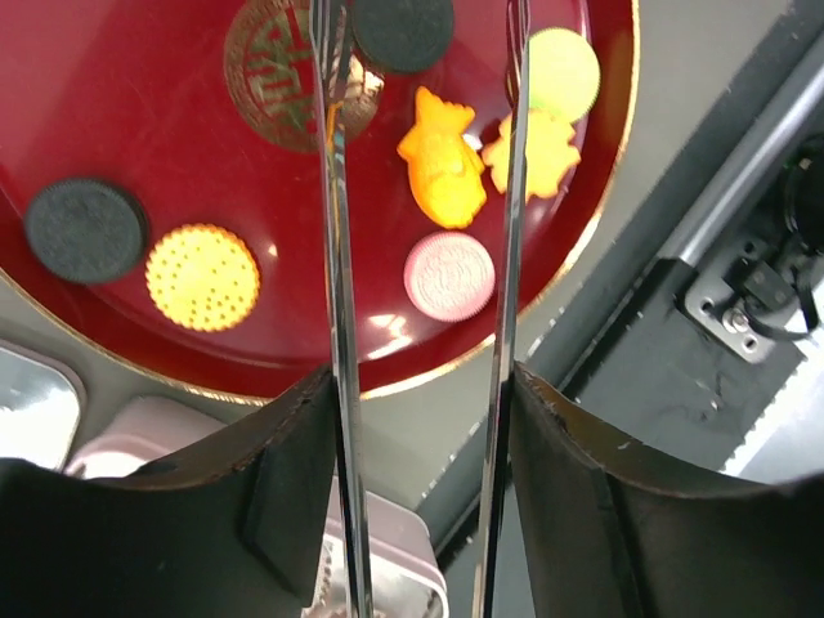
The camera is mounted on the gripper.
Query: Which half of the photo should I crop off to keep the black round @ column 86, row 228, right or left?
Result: Right.
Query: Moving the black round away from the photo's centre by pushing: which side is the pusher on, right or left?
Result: Right.
